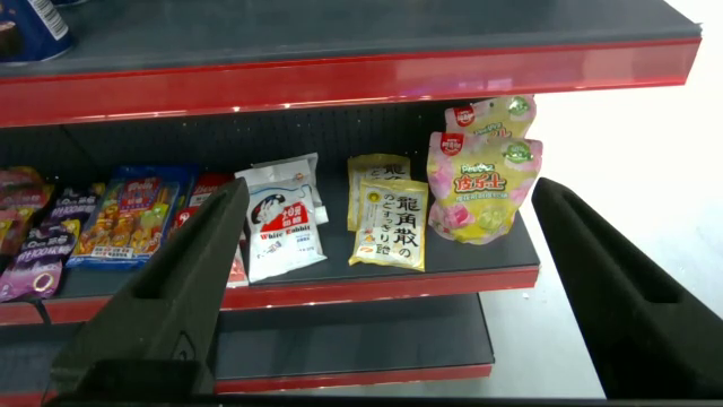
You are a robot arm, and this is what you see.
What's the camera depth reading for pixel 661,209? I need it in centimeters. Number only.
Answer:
131.2
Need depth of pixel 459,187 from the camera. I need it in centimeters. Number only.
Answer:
61.1
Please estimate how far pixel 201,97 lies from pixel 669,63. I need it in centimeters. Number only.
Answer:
41.3
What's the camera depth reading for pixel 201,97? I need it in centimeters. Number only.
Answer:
32.1
